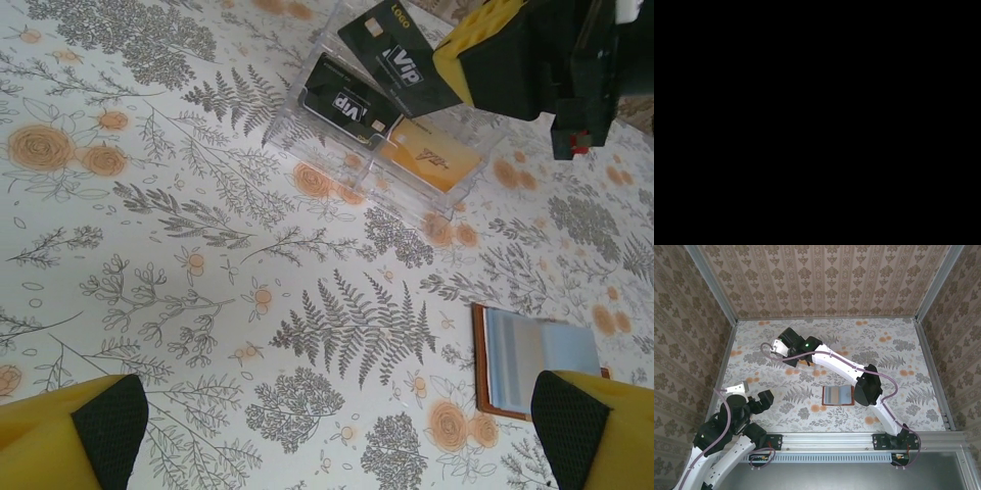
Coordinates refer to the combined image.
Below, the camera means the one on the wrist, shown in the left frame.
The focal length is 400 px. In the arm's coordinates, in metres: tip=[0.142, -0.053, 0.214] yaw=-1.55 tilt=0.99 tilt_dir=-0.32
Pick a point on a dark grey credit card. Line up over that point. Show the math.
Dark grey credit card: at (393, 56)
Going straight down, the gripper lands at: (196, 424)
Gap right in the picture ≈ 0.076 m
Gap up in the picture ≈ 0.221 m
Picture right, in the arm's axes = (cos(yaw), sin(yaw)) = (cos(-1.55), sin(-1.55)) = (0.021, -1.000)
Picture up, in the arm's axes = (-sin(yaw), cos(yaw)) = (1.000, 0.021)
Move = gap right × picture right + gap up × picture up = 0.076 × (0.021, -1.000) + 0.221 × (1.000, 0.021) = (0.223, -0.071) m
Target = tip + move = (0.142, -0.053) + (0.223, -0.071) = (0.365, -0.124) m
Distance to move = √(0.223² + (-0.071)²) = 0.234 m
Lined up before moving (within 0.02 m)? 0.234 ≥ 0.02, so no
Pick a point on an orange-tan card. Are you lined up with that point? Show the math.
Orange-tan card: at (434, 155)
Going straight down, the gripper lands at: (196, 424)
Gap right in the picture ≈ 0.187 m
Gap up in the picture ≈ 0.241 m
Picture right, in the arm's axes = (cos(yaw), sin(yaw)) = (cos(-1.55), sin(-1.55)) = (0.021, -1.000)
Picture up, in the arm's axes = (-sin(yaw), cos(yaw)) = (1.000, 0.021)
Move = gap right × picture right + gap up × picture up = 0.187 × (0.021, -1.000) + 0.241 × (1.000, 0.021) = (0.245, -0.182) m
Target = tip + move = (0.142, -0.053) + (0.245, -0.182) = (0.387, -0.235) m
Distance to move = √(0.245² + (-0.182)²) = 0.305 m
Lined up (within 0.02 m)? 0.305 ≥ 0.02, so no
